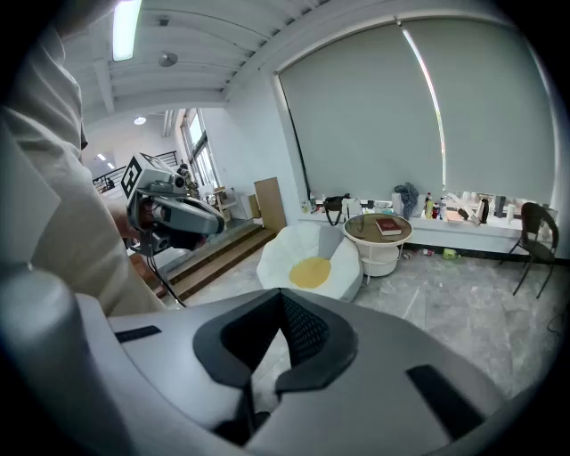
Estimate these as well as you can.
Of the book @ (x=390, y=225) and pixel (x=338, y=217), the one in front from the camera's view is the book @ (x=390, y=225).
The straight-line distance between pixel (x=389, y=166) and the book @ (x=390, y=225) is 2.5 feet.
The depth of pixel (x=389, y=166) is 4.0 feet.
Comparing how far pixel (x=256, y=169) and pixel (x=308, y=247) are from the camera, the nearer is pixel (x=308, y=247).
